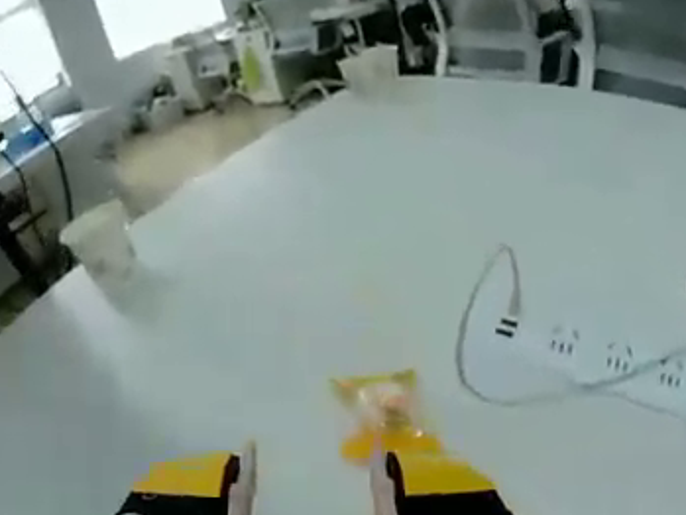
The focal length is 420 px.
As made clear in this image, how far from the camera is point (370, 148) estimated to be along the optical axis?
0.562 metres

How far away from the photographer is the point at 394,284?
337 millimetres

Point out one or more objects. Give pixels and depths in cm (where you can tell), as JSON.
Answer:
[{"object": "paper cup", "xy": [101, 246], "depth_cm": 36.9}, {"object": "white power strip", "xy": [665, 372]}]

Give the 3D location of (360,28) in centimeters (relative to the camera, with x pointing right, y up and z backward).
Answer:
(18.5, 202.2, -328.4)

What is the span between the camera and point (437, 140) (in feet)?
1.787

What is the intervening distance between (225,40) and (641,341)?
416.3 cm

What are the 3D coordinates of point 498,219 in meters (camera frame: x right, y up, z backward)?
(0.149, 0.037, -0.378)

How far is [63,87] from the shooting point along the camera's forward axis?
10.980 feet

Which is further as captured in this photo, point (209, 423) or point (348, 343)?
point (348, 343)

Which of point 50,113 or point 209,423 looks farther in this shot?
point 50,113

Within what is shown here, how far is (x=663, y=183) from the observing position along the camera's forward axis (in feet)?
1.204

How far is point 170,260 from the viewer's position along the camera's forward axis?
1.440 feet

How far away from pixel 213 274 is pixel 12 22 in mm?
4580

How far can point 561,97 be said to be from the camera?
61.0cm

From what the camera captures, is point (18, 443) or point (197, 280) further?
point (197, 280)

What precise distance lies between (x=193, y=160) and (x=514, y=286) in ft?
9.890

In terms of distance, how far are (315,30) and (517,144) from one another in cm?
308.3

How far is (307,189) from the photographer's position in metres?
0.500
